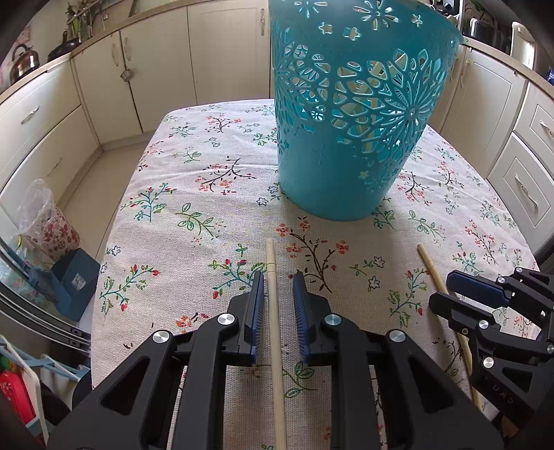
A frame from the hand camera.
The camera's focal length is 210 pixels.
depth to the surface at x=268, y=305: 0.121 m
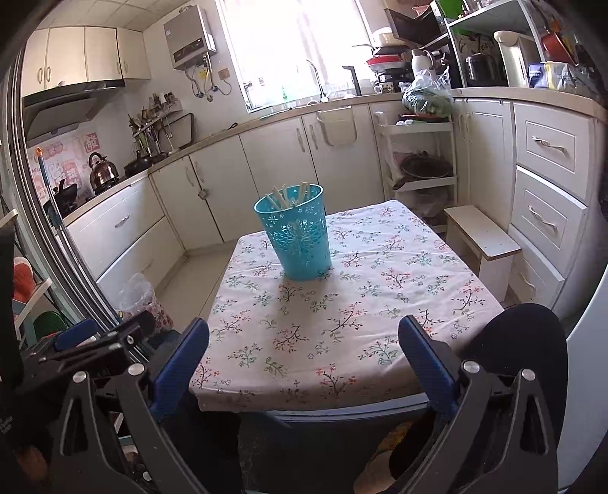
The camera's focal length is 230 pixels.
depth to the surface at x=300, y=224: 0.388 m
